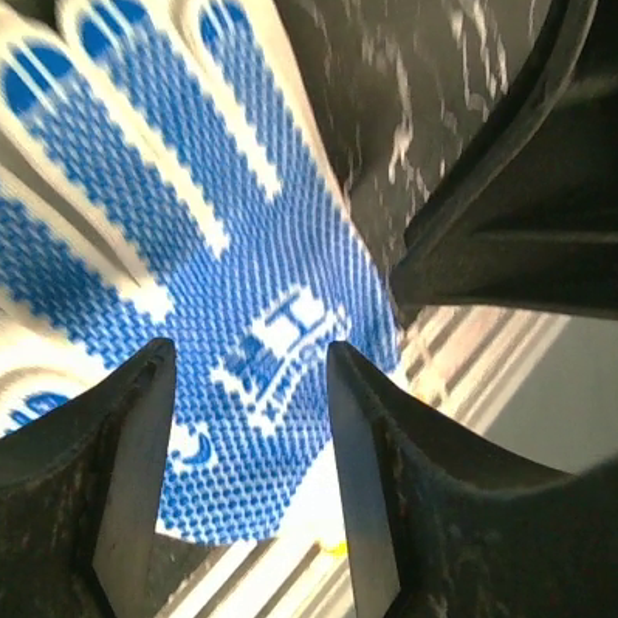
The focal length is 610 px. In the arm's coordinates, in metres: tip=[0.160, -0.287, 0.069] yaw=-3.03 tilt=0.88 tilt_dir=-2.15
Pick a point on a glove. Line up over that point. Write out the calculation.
Glove: at (189, 256)
Where the gripper would land: (154, 307)
Offset right in the image ~ 0.012 m
Offset up in the image ~ 0.015 m
Image right, in the arm's axes = (cos(yaw), sin(yaw)) = (cos(-3.03), sin(-3.03)) = (-0.994, -0.111)
Image up, in the arm's axes = (-sin(yaw), cos(yaw)) = (0.111, -0.994)
Move = offset right * image right + offset up * image up = 0.012 * (-0.994, -0.111) + 0.015 * (0.111, -0.994) = (-0.010, -0.016) m
Target = tip + move = (0.160, -0.287) + (-0.010, -0.016) = (0.150, -0.303) m
Length of the move = sqrt((-0.010)**2 + (-0.016)**2) = 0.019 m
Lined up before the move (within 0.02 m)? 0.019 < 0.02, so yes
